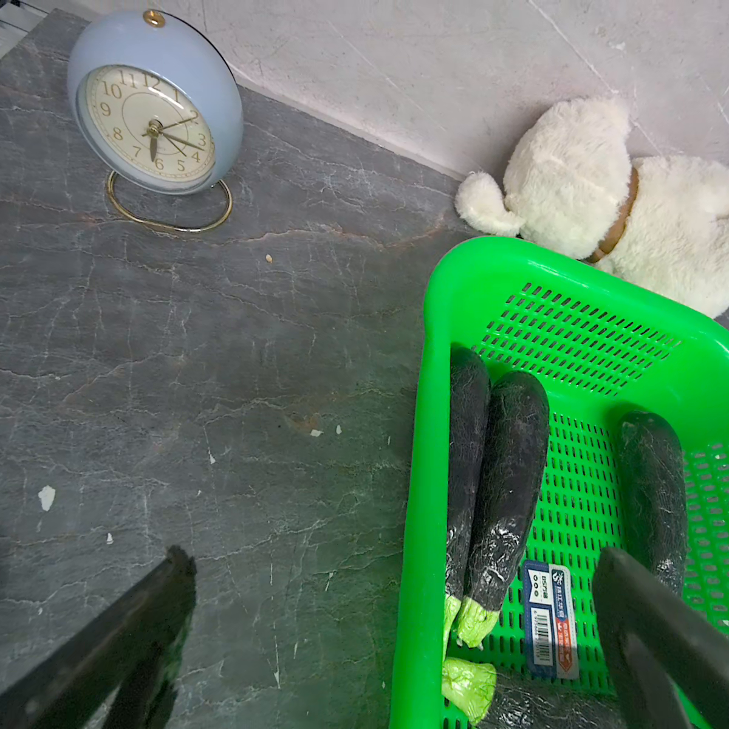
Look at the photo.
> Is 20 inches more than the distance from the fingertips to the blue clock near column 157, row 107? (Y/N)
Y.
> what's the forward distance to the white plush toy near column 634, row 201 from the fingertips along the tool axis
Approximately 12.2 inches.
> how far to the green basket near column 418, row 441 from the fingertips
Approximately 3.0 inches.
